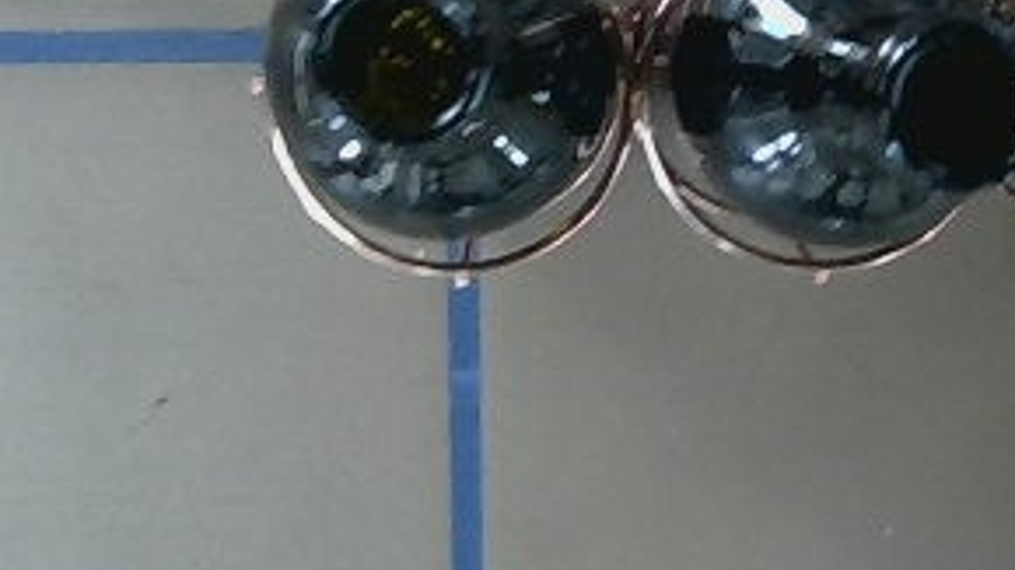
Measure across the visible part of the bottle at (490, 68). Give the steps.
Real span ≈ 7.2 cm
Edges: (267, 68), (624, 68)
Apparent span = 624 - 267 = 357 px
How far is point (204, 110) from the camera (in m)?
0.483
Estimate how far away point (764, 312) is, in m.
0.503
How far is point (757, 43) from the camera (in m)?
0.315
